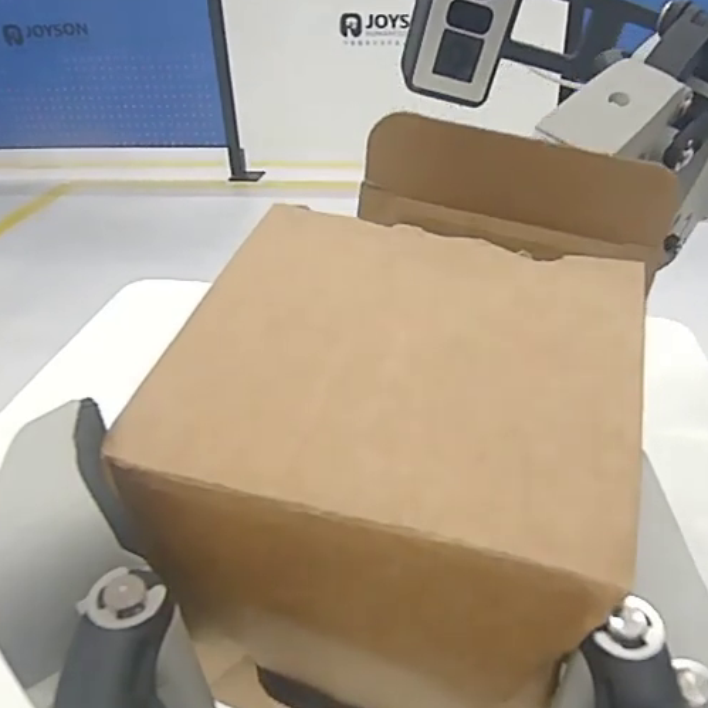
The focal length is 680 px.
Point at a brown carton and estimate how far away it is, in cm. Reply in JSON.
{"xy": [380, 461], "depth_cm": 9.4}
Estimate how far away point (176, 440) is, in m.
0.097
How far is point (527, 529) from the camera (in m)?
0.088
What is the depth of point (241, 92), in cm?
294.4
